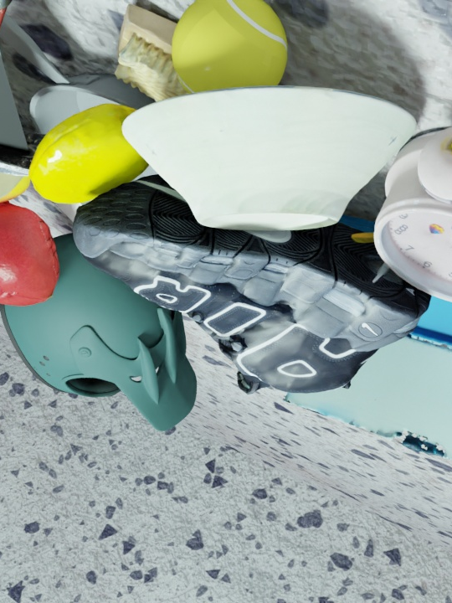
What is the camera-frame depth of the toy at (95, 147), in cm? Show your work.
Opposite edges: (31, 161), (133, 111)
Physical size across the line of sight ~ 7.9 cm
Size in pixels = sqrt((133 - 31)**2 + (161 - 111)**2) = 114 px
Focal length ~ 770 px
Depth = focal length * physical size / size in pixels = 770 * 7.9 / 114 = 53.4 cm
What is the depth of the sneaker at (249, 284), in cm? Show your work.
Opposite edges: (114, 189), (349, 383)
Physical size across the line of sight ~ 22.6 cm
Size in pixels = sqrt((349 - 114)**2 + (383 - 189)**2) = 305 px
Depth = focal length * physical size / size in pixels = 770 * 22.6 / 305 = 57.1 cm
